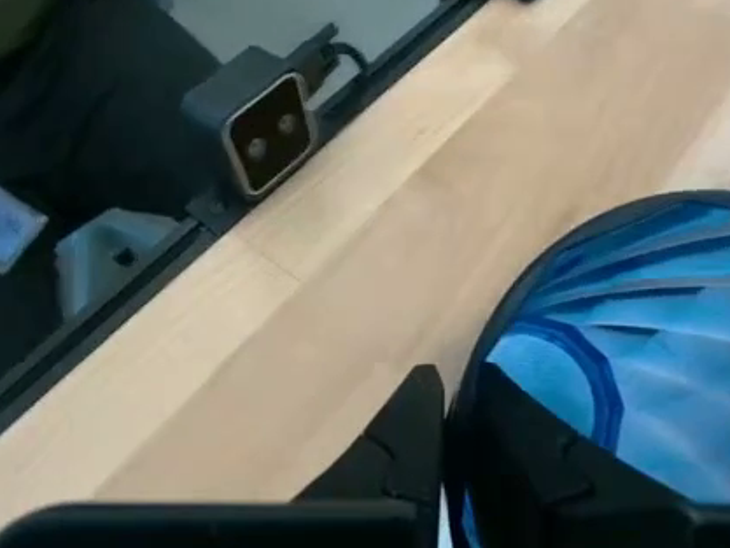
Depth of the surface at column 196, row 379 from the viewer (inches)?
8.7
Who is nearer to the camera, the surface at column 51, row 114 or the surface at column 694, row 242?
surface at column 694, row 242
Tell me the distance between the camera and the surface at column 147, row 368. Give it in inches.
8.8
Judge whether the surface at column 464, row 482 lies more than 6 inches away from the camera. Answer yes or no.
No
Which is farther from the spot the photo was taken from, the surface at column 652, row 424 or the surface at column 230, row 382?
surface at column 230, row 382
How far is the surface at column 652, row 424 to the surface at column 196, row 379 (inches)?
6.4
